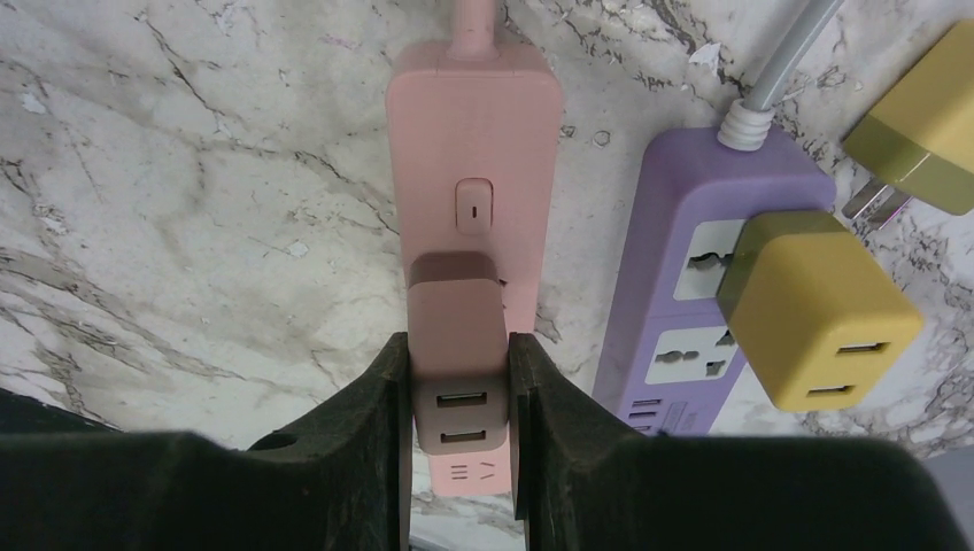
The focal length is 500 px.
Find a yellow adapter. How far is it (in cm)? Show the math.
Position in the image: (822, 320)
Edges: (747, 358), (870, 254)
Apparent size = √((870 - 747)² + (358 - 254)²) = 161 px
Physical size ≈ 4.2 cm
Depth = focal length × physical size / apparent size = 500 × 4.2 / 161 = 13.0 cm
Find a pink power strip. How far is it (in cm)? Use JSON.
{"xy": [474, 92], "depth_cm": 11.9}
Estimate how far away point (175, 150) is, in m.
0.153
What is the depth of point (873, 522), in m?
0.031
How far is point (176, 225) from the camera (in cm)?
17.1
